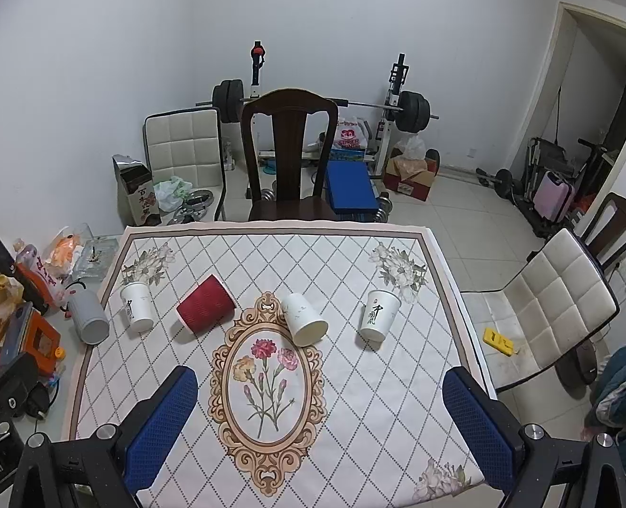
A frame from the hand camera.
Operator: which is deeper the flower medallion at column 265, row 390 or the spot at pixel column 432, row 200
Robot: the spot at pixel column 432, row 200
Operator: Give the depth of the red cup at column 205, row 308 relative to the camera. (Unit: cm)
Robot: around 51.7 centimetres
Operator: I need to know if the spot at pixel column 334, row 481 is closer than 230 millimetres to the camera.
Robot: nope
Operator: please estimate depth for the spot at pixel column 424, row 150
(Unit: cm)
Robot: around 202.1 centimetres
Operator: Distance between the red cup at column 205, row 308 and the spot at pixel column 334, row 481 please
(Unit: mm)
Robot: around 384 millimetres
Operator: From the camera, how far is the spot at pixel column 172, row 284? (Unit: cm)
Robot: around 62.1 centimetres
